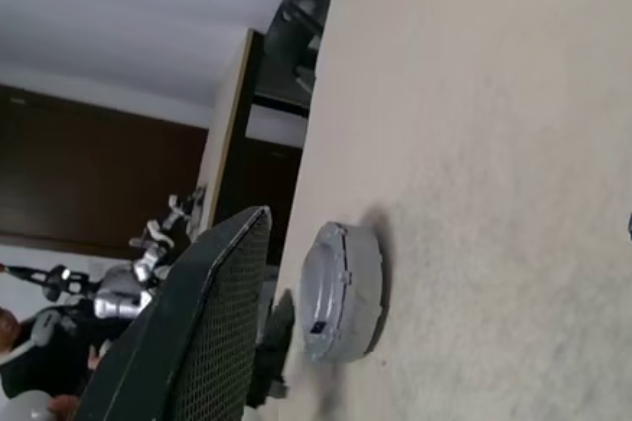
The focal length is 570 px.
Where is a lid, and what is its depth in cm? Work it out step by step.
Pixel: (341, 289)
Edges: (336, 362), (346, 224)
Apparent size = sqrt((346 - 336)^2 + (362 - 224)^2) = 138 px
Actual size ≈ 8.6 cm
Depth = focal length * actual size / apparent size = 570 * 8.6 / 138 = 35.5 cm
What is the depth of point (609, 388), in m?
0.167
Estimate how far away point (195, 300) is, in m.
0.072
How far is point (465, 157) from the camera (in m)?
0.281
